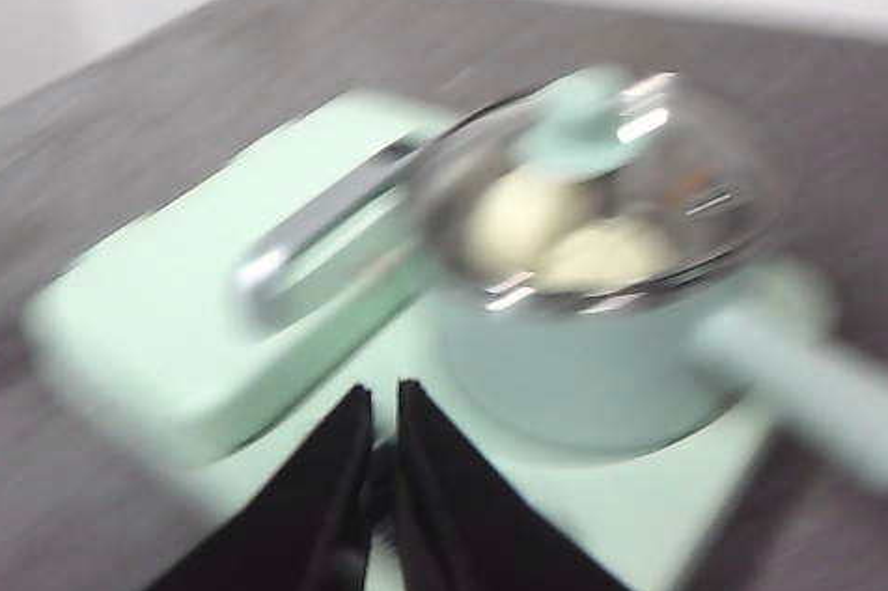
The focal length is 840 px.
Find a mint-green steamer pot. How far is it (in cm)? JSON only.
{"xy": [616, 370], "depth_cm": 32.7}
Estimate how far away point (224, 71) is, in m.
0.88
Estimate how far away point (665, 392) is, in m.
0.34
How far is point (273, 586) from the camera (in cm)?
7.3
